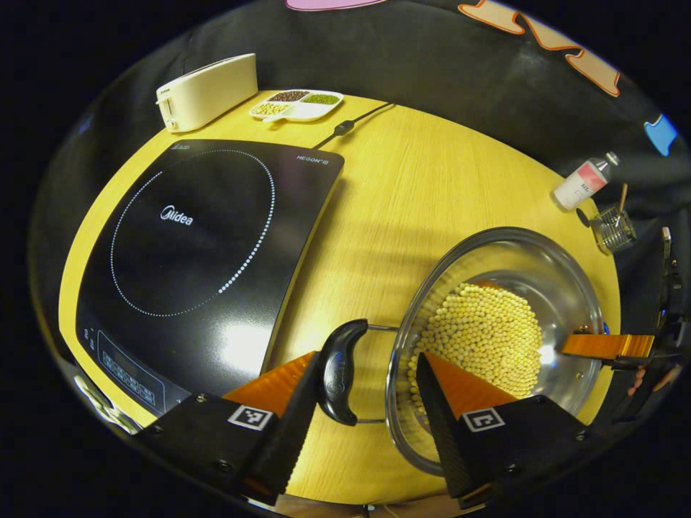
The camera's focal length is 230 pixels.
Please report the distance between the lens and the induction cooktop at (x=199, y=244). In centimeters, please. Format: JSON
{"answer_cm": 16.0}

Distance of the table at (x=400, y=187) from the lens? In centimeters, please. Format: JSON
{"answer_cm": 26.4}

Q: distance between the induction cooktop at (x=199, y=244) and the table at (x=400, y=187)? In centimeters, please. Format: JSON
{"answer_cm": 23.0}

